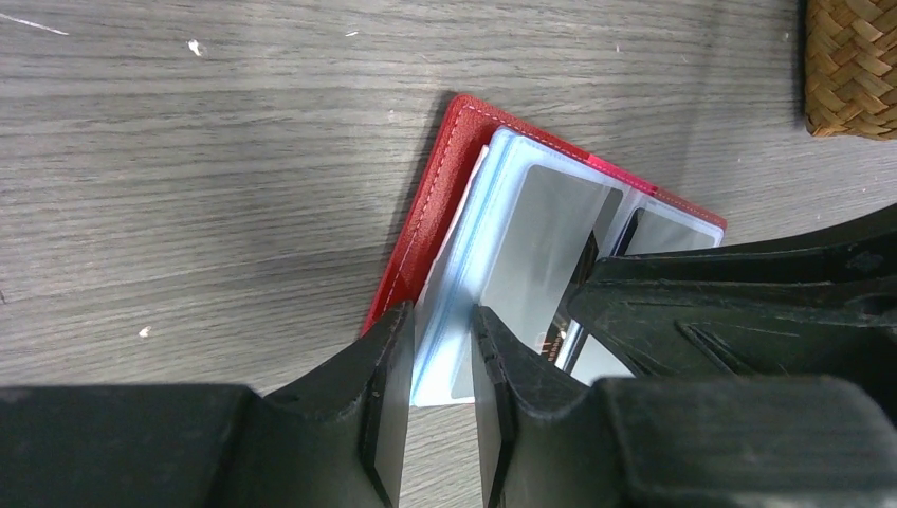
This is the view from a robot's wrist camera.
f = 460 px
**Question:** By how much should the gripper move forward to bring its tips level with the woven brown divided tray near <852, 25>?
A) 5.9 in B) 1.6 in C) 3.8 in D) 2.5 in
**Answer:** C) 3.8 in

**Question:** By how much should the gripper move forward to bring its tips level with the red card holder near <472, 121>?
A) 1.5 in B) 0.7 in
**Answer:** A) 1.5 in

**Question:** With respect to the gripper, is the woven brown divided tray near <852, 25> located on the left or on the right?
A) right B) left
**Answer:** A) right

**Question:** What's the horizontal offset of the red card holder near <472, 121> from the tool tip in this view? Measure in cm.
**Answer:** 1.0 cm to the right

